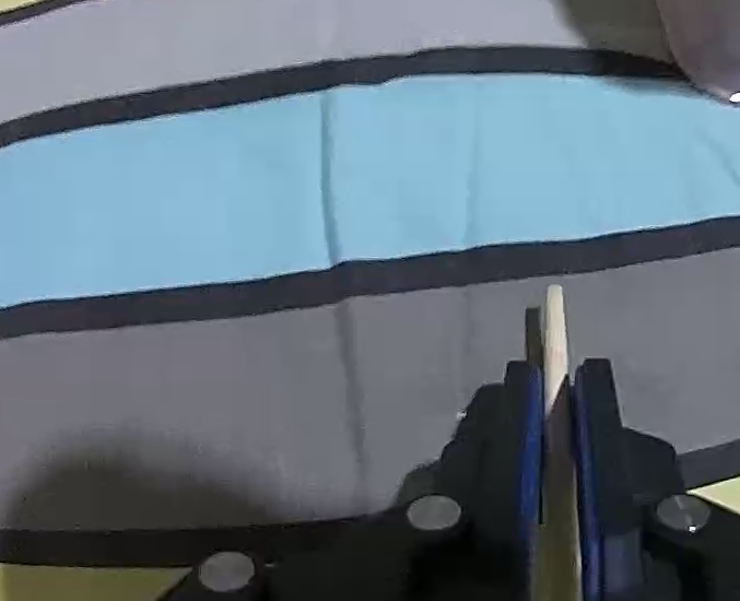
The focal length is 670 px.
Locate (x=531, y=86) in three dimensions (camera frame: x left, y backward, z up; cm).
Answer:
(-3.8, -15.5, 5.2)

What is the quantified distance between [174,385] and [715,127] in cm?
14.0

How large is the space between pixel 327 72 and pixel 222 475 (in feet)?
0.318

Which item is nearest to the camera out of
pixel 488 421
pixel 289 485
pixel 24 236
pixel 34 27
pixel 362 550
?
pixel 362 550

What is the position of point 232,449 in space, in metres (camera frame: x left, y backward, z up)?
(0.029, -0.132, -0.030)

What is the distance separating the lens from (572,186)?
144mm

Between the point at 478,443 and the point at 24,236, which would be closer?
the point at 478,443

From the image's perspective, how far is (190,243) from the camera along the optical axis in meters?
0.148

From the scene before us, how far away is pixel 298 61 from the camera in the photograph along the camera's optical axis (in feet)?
0.533

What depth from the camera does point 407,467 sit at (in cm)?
12.8

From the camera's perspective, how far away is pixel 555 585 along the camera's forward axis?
10.9 centimetres

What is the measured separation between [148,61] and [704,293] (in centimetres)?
15.1

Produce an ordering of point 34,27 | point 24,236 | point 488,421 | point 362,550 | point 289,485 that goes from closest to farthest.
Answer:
point 362,550 → point 488,421 → point 289,485 → point 24,236 → point 34,27

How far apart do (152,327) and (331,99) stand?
6.7 centimetres

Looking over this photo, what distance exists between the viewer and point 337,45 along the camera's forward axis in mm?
163

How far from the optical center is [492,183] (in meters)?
0.146

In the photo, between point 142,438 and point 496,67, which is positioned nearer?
point 142,438

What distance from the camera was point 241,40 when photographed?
16.6cm

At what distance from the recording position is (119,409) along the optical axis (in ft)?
0.449

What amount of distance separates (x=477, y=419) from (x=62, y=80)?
0.473 ft

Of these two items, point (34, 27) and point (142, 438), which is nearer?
point (142, 438)

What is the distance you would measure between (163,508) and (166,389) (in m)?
0.025

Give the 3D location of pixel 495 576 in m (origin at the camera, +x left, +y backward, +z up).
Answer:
(-0.014, -0.078, -0.035)
